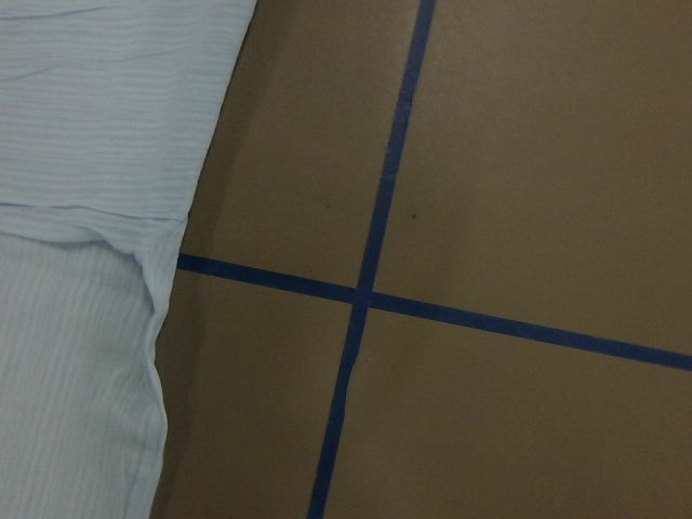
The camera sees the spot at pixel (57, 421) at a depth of 11.7 inches.
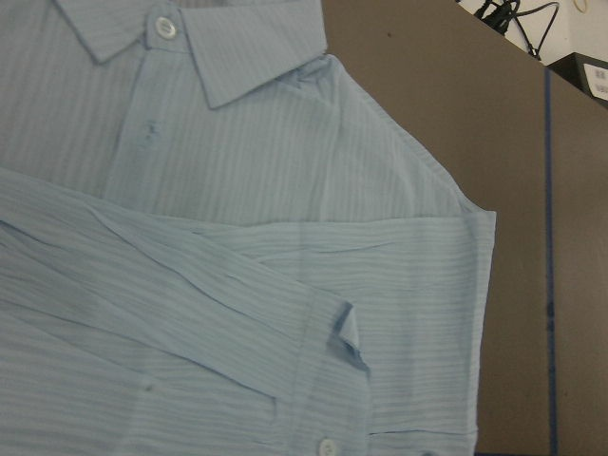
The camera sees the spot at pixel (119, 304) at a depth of 8.9 inches.
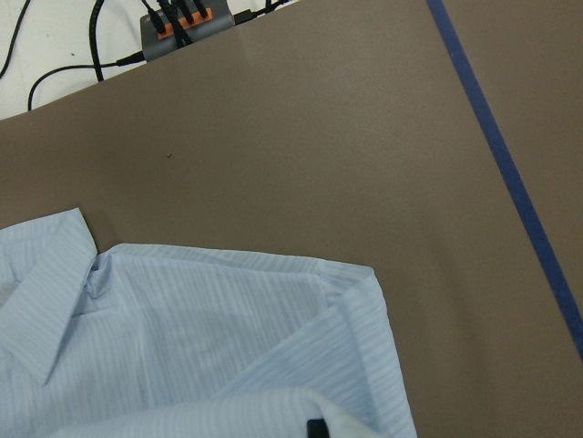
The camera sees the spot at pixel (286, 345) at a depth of 10.6 inches.
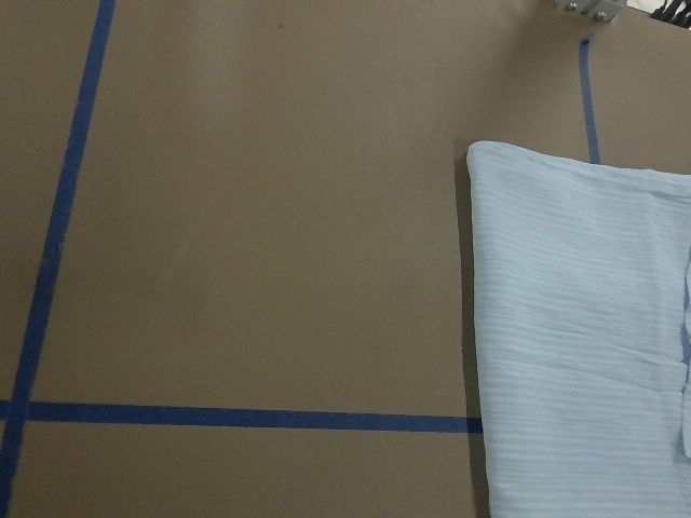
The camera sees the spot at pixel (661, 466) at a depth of 14.1 inches.
